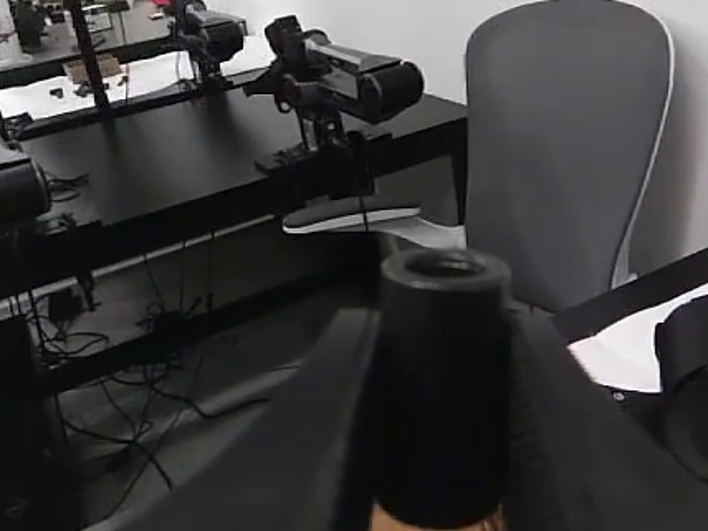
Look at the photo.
[request] Ignore everything else; how wide is the dark cylinder located at [444, 328] (meters)? Return JSON.
[reply] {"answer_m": 0.016}
[request] Could you tell me how long the dark cylinder located at [444, 328] is in the real world (meters)? Return JSON.
[reply] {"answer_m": 0.035}
[request] Estimate the camera's range to the dark cylinder located at [444, 328]. Report lengths in meters. Return JSON.
[reply] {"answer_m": 0.101}
